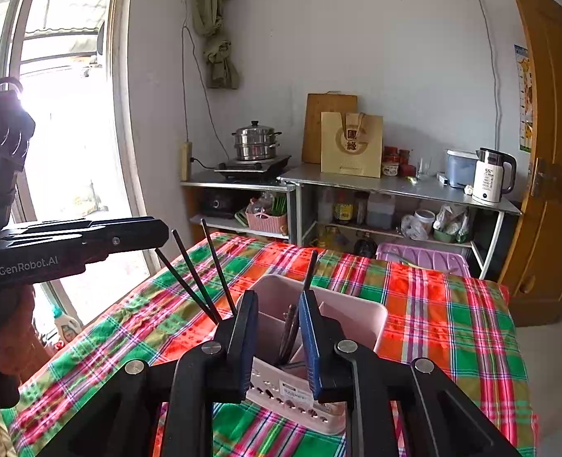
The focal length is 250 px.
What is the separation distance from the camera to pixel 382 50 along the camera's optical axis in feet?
3.659

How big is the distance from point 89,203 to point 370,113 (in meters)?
3.876

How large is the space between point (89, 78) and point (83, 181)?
1557 millimetres

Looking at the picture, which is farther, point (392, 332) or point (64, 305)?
point (64, 305)

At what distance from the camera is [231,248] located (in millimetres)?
631

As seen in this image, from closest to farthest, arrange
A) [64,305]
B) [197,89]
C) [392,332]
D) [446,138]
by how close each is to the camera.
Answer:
1. [392,332]
2. [64,305]
3. [446,138]
4. [197,89]

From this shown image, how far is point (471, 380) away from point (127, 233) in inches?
17.33

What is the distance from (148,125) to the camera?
115.1 cm

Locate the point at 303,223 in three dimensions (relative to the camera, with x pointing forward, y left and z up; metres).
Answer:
(1.341, -0.120, 0.026)

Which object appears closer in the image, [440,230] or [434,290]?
[434,290]

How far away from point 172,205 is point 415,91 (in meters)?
1.586

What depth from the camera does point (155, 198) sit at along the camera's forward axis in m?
1.308

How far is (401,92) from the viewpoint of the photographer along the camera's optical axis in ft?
3.864

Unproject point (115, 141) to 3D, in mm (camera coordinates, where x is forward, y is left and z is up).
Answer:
(1082, 876, 467)

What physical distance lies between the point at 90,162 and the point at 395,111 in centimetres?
383.5

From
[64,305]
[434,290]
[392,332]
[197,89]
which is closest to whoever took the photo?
[392,332]

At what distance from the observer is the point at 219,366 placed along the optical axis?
0.229ft

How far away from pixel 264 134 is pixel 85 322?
143.9 centimetres

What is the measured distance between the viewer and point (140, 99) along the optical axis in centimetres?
106.2

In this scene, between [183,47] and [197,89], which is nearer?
[183,47]

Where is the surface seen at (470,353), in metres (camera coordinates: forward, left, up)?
(0.283, -0.304, -0.197)

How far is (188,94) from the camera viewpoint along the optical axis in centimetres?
131.9

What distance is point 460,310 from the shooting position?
37.3cm
